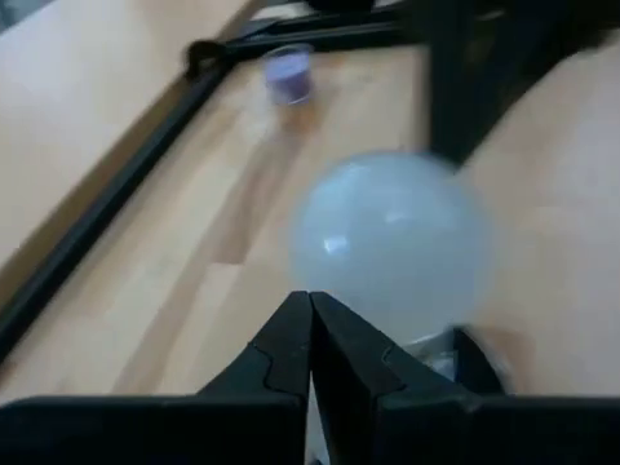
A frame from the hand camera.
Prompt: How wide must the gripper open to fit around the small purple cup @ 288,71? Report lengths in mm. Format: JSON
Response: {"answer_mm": 49}

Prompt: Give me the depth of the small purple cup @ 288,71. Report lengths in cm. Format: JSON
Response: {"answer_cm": 43.1}

